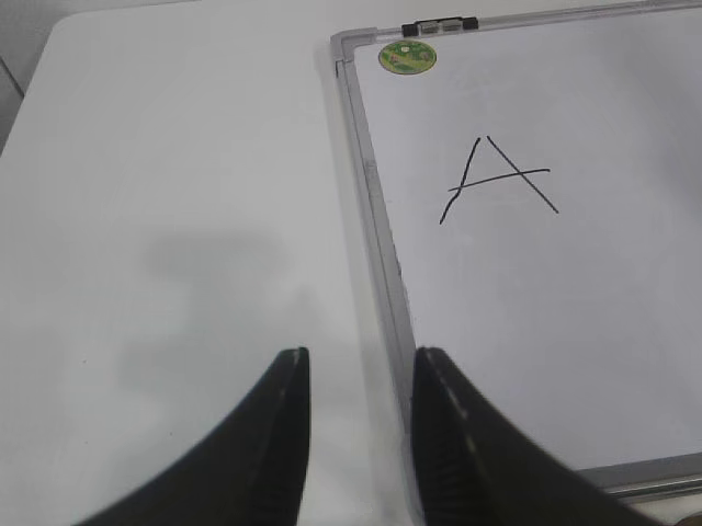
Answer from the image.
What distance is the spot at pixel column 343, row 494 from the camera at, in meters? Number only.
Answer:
0.243
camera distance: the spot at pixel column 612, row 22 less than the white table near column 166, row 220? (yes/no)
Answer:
no
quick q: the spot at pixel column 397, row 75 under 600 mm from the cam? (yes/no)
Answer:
yes
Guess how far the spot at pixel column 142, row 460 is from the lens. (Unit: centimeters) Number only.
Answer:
25.4
